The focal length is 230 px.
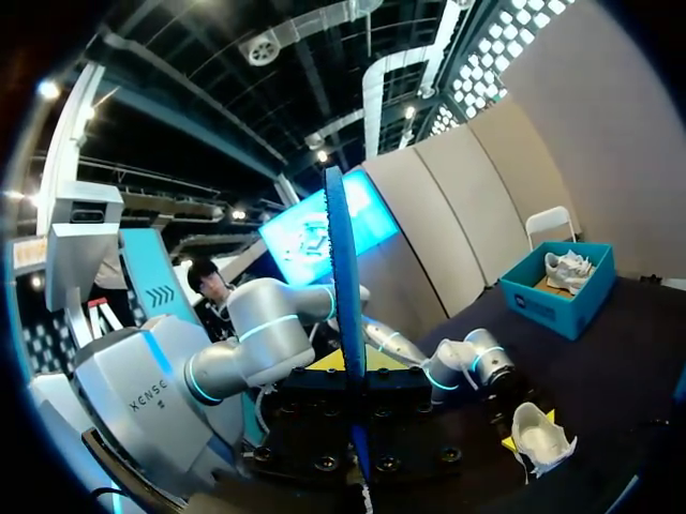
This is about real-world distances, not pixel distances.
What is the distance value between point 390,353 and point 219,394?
0.453 meters

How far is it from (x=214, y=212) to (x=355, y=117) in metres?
4.143

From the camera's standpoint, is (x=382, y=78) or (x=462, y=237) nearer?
(x=462, y=237)

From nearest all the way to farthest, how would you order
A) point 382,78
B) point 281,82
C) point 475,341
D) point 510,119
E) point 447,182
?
1. point 475,341
2. point 510,119
3. point 447,182
4. point 281,82
5. point 382,78

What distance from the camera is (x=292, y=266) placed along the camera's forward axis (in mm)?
1869

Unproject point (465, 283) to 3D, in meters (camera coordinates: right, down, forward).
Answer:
(1.114, 0.207, 2.156)

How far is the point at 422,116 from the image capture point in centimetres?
534.2

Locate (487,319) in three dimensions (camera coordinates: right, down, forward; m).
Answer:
(0.514, 0.225, 0.779)

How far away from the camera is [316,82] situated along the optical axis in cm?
332.9

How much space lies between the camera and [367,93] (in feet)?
12.324

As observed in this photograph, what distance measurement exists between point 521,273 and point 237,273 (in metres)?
2.666

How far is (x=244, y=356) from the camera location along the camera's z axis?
13.25 inches

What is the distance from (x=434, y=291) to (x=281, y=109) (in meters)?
4.519

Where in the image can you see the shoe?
[541,434]

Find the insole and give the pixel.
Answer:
[345, 300]

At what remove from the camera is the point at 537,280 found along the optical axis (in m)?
0.723

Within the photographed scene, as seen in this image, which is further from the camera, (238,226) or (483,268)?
(238,226)

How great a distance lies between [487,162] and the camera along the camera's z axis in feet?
6.894

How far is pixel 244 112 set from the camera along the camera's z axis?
3.260 m
